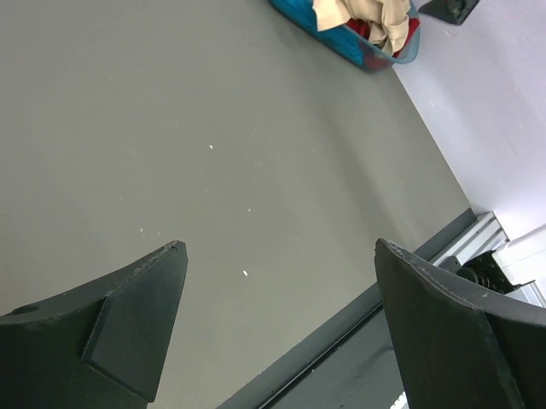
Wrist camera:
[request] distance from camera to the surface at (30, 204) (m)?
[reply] 0.357
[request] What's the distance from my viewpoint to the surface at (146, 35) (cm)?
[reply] 48.9
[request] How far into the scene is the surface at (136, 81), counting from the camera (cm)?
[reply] 45.9
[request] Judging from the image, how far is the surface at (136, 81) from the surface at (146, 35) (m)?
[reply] 0.086
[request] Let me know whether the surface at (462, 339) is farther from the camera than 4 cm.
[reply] yes
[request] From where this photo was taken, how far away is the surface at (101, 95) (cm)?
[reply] 43.0
